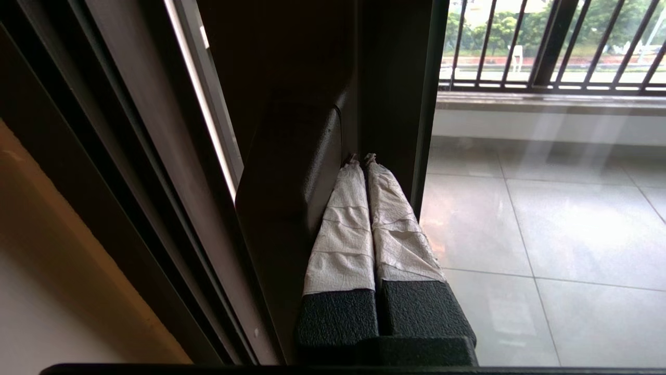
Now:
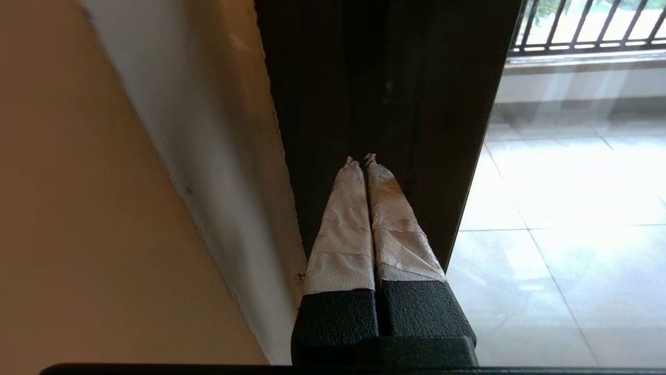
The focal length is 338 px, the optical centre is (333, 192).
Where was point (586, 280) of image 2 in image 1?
[592, 343]
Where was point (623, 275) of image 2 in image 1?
[636, 345]
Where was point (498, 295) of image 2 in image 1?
[490, 340]
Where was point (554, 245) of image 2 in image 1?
[563, 298]
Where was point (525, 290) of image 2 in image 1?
[520, 341]
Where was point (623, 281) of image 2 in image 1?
[635, 352]
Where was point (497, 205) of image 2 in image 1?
[509, 246]
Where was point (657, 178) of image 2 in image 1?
out of view
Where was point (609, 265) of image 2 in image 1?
[621, 331]
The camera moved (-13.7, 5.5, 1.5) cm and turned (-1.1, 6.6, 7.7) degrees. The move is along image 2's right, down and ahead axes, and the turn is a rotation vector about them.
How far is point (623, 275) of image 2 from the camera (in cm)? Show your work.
Match in image 1: (636, 345)
Lens distortion: small
Without the rotation = (636, 345) rotated by (1.1, -6.6, -7.7) degrees = (585, 289)
Disparity in x = 585 - 623 = -38 px
Pixels from centre = 585 - 333 = 252 px
Depth = (focal length * move right - pixels from centre * move ahead) / disparity = (338 * (-13.7) - 252 * 1.5) / (-38) = (-4630.6 - 378) / (-38) = -5008.6 / (-38) = 131.8 cm
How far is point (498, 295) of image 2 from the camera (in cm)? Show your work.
Match in image 1: (490, 340)
Lens distortion: small
Without the rotation = (490, 340) rotated by (1.1, -6.6, -7.7) degrees = (461, 307)
Disparity in x = 461 - 498 = -37 px
Pixels from centre = 461 - 333 = 128 px
Depth = (focal length * move right - pixels from centre * move ahead) / disparity = (338 * (-13.7) - 128 * 1.5) / (-37) = (-4630.6 - 192) / (-37) = -4822.6 / (-37) = 130.3 cm
